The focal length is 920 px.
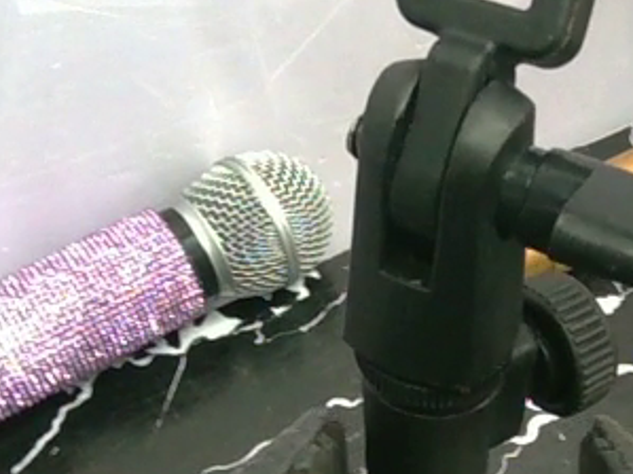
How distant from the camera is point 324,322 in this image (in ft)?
1.110

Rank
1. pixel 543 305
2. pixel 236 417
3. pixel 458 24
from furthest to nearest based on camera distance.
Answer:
pixel 236 417
pixel 543 305
pixel 458 24

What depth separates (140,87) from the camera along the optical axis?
0.313m

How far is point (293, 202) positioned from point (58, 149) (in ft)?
0.252

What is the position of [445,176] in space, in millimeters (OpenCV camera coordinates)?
(14, -7, 101)

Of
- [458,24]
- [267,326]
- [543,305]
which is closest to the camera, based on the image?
[458,24]

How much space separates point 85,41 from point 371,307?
0.206 meters

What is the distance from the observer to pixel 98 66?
0.302 meters

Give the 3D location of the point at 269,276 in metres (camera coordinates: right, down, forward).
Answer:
(-0.015, 0.014, 0.330)

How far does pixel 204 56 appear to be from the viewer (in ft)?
1.041

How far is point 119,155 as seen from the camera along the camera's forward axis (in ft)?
1.061

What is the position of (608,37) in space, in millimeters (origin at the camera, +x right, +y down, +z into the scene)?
(135, -93, 416)

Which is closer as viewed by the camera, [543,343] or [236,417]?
[543,343]

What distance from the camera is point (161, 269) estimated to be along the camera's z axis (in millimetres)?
315

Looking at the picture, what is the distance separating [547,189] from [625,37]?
356 mm

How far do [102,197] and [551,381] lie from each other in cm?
22.5

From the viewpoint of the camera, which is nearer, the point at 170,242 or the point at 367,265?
the point at 367,265

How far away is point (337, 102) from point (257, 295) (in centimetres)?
7.9

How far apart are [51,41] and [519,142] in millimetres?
218

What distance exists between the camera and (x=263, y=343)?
334mm

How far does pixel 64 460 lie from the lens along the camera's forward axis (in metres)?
0.304

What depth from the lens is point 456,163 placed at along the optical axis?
3.94 inches

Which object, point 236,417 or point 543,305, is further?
point 236,417
